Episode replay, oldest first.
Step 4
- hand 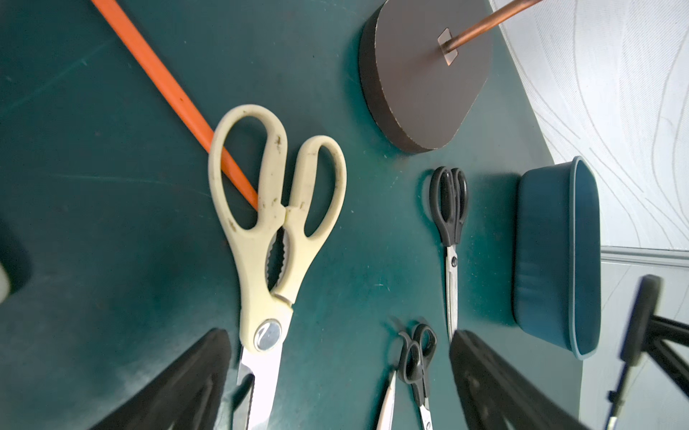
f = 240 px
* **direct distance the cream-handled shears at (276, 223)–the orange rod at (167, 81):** 7.7 cm
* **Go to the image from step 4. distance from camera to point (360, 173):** 18.0 cm
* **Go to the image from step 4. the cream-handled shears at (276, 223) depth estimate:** 12.7 cm
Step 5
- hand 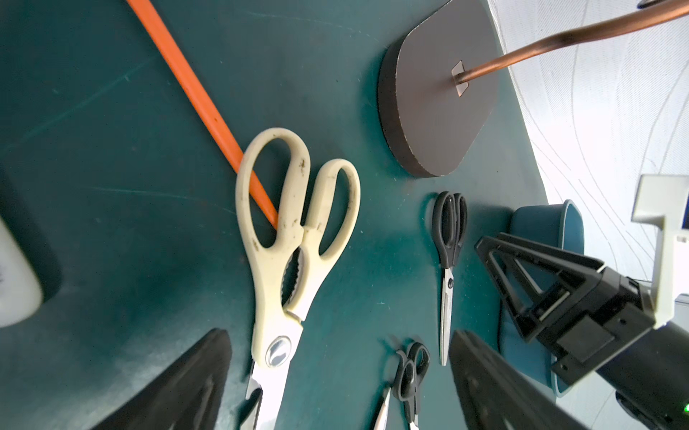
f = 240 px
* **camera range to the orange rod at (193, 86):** 10.8 cm
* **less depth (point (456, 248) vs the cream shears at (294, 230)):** The cream shears at (294, 230)
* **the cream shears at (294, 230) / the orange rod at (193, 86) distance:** 7.8 cm
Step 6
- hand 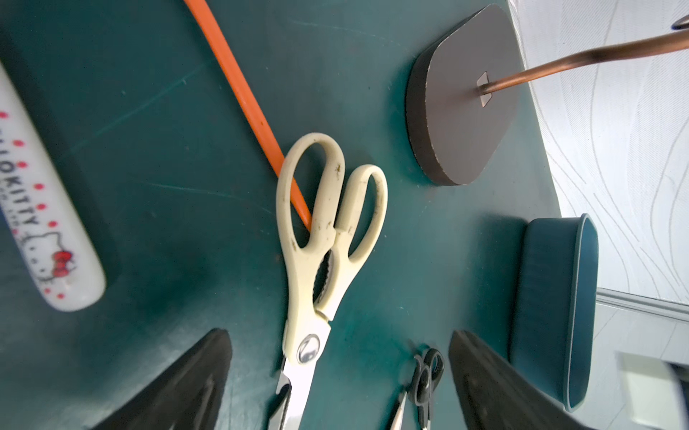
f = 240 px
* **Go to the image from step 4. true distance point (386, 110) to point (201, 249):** 14.5 cm
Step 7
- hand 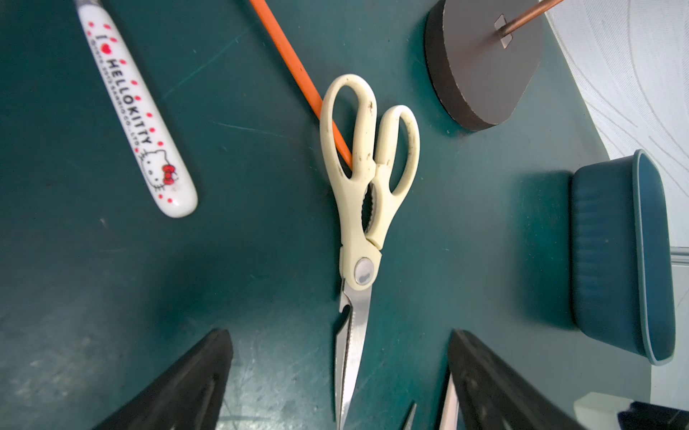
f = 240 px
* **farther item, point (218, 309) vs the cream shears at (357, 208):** The cream shears at (357, 208)
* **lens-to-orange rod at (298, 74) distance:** 13.7 cm
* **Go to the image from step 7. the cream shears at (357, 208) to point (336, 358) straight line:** 8.2 cm
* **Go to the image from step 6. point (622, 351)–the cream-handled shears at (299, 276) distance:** 86.3 cm
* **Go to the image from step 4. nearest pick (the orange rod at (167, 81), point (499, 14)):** The orange rod at (167, 81)
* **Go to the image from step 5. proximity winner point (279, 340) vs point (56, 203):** Point (56, 203)
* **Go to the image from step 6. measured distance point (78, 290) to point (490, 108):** 31.0 cm
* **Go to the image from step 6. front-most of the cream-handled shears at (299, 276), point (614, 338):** The cream-handled shears at (299, 276)
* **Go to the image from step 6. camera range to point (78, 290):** 7.9 cm
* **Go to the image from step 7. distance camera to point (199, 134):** 11.5 cm
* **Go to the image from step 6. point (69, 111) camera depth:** 8.5 cm
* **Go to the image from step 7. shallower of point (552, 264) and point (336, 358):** Point (336, 358)
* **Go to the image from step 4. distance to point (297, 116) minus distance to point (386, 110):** -2.4 cm
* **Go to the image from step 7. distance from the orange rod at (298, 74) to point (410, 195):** 10.9 cm
